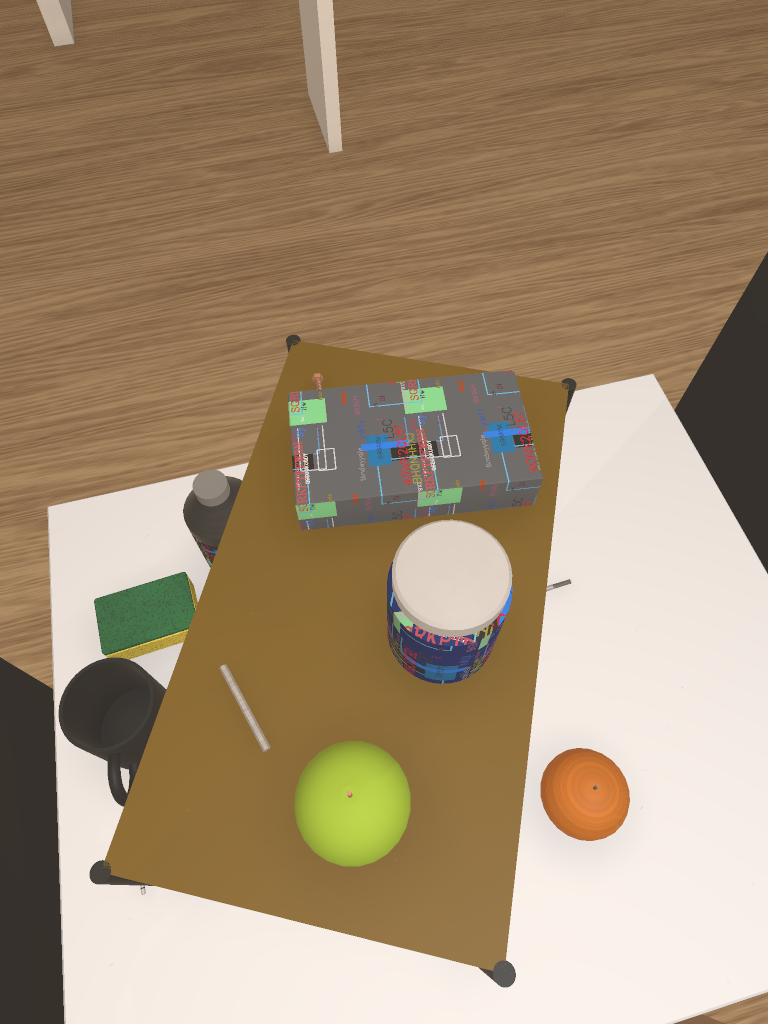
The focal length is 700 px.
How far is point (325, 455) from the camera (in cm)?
49.2
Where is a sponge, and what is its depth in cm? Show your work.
Location: (146, 616)
Opposite edges: (137, 586), (157, 649)
Apparent size = sqrt((157 - 137)**2 + (649 - 586)**2) = 66 px
Actual size ~ 6.3 cm
Distance from the camera = focal length * actual size / apparent size = 700 * 6.3 / 66 = 66.8 cm
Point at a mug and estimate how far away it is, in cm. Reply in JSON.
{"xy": [112, 715], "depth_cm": 64.1}
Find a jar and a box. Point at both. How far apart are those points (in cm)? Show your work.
Jar: at (447, 600), depth ~ 37.0 cm
Box: at (411, 450), depth ~ 49.4 cm
Difference across the image ~ 9.2 cm
Depth difference = 49.4 - 37.0 = 12.4 cm
Total distance = sqrt(difference across the image**2 + depth difference**2) = sqrt(9.2**2 + 12.4**2) = 15.4 cm
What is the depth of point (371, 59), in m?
2.536
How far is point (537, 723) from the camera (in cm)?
63.8
